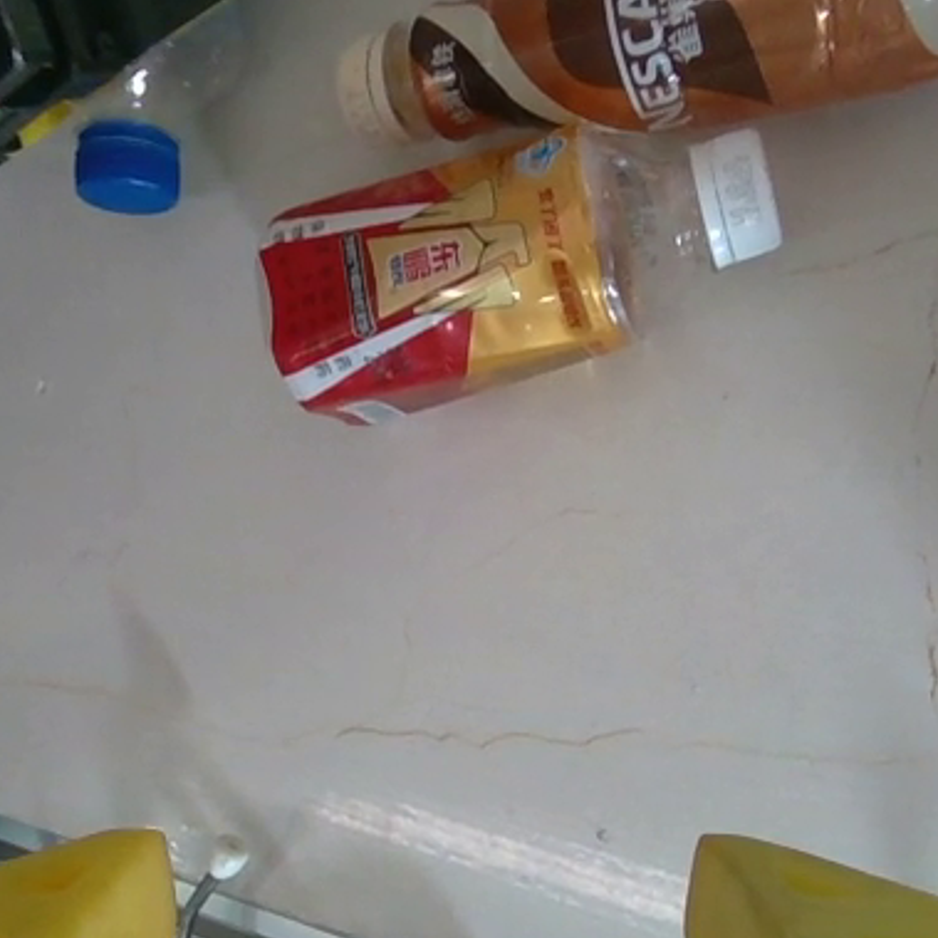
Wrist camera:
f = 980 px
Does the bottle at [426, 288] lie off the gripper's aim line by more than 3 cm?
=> No.
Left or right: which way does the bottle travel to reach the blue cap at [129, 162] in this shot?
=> left
